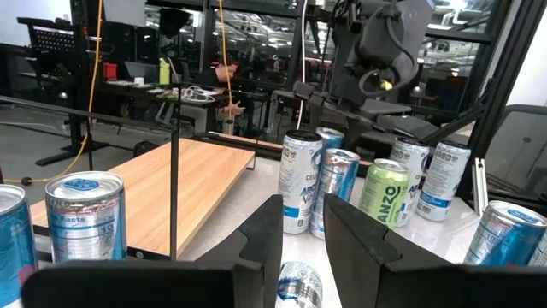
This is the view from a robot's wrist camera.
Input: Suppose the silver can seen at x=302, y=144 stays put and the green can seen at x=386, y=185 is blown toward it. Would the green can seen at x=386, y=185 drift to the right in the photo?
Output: No
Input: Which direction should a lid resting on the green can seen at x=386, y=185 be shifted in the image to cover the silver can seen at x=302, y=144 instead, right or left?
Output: Left
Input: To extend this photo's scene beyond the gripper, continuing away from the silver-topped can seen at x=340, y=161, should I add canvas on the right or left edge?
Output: Left
